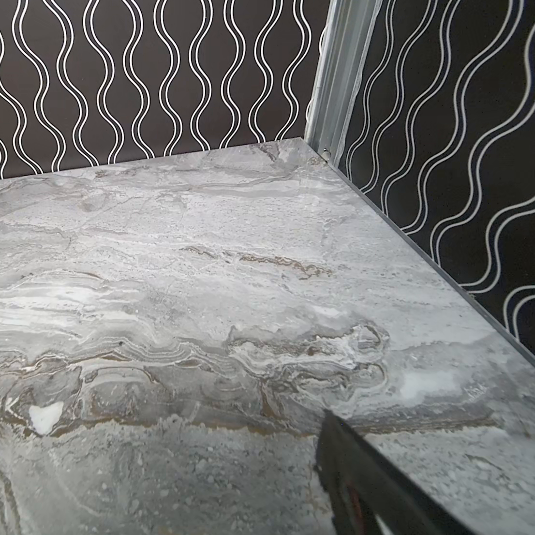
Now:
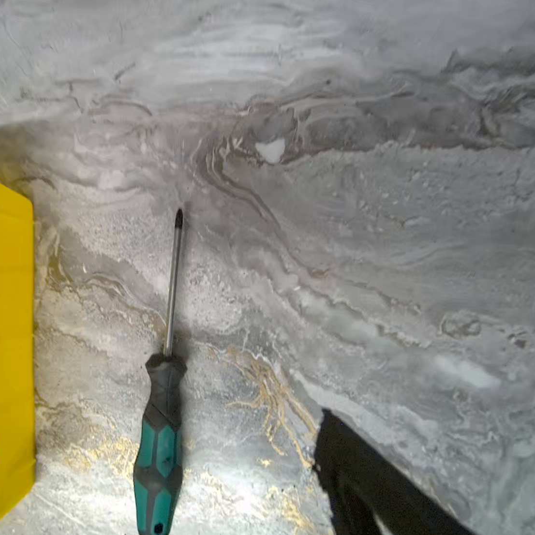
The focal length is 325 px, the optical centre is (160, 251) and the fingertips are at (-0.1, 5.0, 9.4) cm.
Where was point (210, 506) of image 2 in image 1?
out of view
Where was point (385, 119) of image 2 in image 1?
[170, 388]
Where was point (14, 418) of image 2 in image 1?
out of view
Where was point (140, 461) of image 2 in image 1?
out of view
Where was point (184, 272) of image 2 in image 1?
out of view
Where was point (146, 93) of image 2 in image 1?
out of view
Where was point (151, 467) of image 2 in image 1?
out of view
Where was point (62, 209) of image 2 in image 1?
out of view
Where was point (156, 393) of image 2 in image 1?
out of view
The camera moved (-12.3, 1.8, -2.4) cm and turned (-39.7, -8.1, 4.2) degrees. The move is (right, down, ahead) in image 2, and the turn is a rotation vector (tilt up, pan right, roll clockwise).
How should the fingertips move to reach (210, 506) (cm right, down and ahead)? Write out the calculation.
Same point in image 1: out of view, so can't triangulate
Estimated depth ≈ 22.2 cm
Right of the camera ≈ 3.5 cm
Down from the camera ≈ 16.4 cm
From the fingertips = (right, down, depth) − fingertips = (3.5, 16.4, 22.2) − (-0.1, 5.0, 9.4) = (3.6, 11.4, 12.8) cm
Between the fingers? no
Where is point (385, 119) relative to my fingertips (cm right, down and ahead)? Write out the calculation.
Same point in image 1: (170, 388)
Lens distortion: small
Without the rotation = (170, 388) rotated by (39.7, 8.1, -4.2) degrees = (219, 150)
Disparity in x = 219 − 385 = -166 px
Pixels from centre = 219 − 160 = 59 px
Depth = (focal length × move right − pixels from centre × move ahead) / disparity = (325 × (-12.3) − 59 × (-2.4)) / (-166) = (-3997.5 − (-141.6)) / (-166) = -3855.9 / (-166) = 23.2 cm
Right of the camera ≈ 16.1 cm
Down from the camera ≈ -8.9 cm
From the fingertips = (right, down, depth) − fingertips = (16.1, -8.9, 23.2) − (-0.1, 5.0, 9.4) = (16.2, -13.9, 13.8) cm
Between the fingers? no
